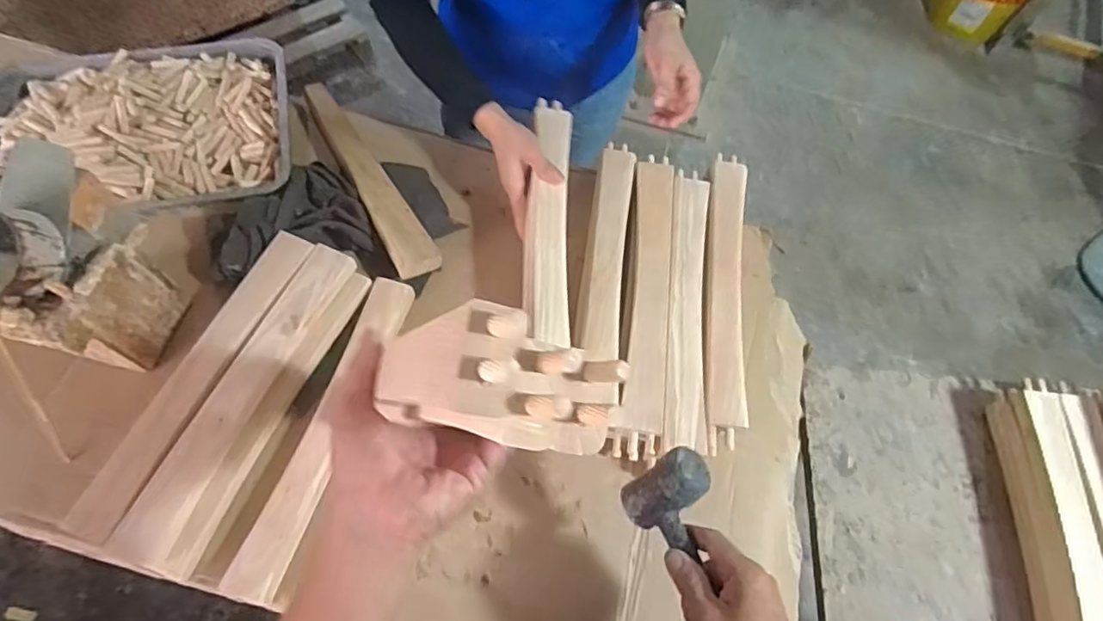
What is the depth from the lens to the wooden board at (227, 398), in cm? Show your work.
Edge pixels: (333, 249), (128, 563)
Actual size across the view: about 40.9 cm
Size in pixels = sqrt((333 - 128)^2 + (563 - 249)^2) = 375 px
Focal length: about 600 px
Depth = focal length * actual size / size in pixels = 600 * 40.9 / 375 = 65.4 cm
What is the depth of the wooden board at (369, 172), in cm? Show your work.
Edge pixels: (320, 83), (425, 274)
Actual size across the view: about 29.7 cm
Size in pixels = sqrt((425 - 320)^2 + (274 - 83)^2) = 218 px
Depth = focal length * actual size / size in pixels = 600 * 29.7 / 218 = 81.7 cm
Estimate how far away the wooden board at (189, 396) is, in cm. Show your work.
Edge pixels: (292, 237), (79, 538)
Actual size across the view: about 40.2 cm
Size in pixels = sqrt((292 - 79)^2 + (538 - 237)^2) = 369 px
Depth = focal length * actual size / size in pixels = 600 * 40.2 / 369 = 65.4 cm
